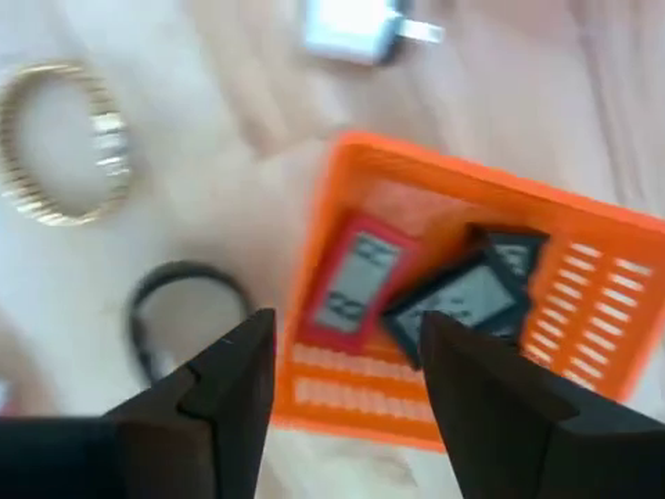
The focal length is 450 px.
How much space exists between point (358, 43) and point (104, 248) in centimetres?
13.8

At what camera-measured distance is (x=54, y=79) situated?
17.4 centimetres

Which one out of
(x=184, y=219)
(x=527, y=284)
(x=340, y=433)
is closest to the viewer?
(x=340, y=433)

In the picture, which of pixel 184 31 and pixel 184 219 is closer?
pixel 184 31

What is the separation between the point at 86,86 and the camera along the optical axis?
0.176m

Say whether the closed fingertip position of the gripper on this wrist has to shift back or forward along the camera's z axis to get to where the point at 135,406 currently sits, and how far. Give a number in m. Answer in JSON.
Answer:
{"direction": "back", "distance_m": 0.050}

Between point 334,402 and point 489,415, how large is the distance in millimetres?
120

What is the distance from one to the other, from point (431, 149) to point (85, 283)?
0.170 metres

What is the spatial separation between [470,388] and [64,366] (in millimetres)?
200

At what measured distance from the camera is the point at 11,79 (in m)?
0.170

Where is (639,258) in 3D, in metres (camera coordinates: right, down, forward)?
(0.128, 0.004, 0.195)

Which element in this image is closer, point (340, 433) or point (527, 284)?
point (340, 433)

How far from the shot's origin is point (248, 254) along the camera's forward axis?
208 millimetres

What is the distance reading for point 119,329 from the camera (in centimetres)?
20.6

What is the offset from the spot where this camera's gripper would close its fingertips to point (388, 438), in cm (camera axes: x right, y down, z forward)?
(1.8, 5.7, 7.1)

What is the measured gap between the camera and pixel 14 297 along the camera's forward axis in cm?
19.4

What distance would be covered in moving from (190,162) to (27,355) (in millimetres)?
121

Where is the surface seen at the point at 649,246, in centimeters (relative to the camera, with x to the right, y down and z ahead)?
(12.9, -0.1, 19.1)

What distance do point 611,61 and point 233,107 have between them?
0.175 metres

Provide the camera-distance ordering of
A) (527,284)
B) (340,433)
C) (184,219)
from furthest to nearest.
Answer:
(527,284)
(184,219)
(340,433)

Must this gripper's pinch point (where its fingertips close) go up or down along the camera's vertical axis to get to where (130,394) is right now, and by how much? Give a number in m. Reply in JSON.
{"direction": "down", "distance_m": 0.053}

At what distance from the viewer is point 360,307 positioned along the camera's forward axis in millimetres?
213

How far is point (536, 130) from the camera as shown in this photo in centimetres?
21.6

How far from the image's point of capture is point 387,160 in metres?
0.167

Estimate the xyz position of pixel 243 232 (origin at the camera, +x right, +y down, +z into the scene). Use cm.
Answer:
(-4.1, -0.8, 20.4)

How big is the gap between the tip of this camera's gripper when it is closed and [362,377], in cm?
10.6

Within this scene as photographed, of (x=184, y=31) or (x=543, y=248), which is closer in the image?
(x=184, y=31)
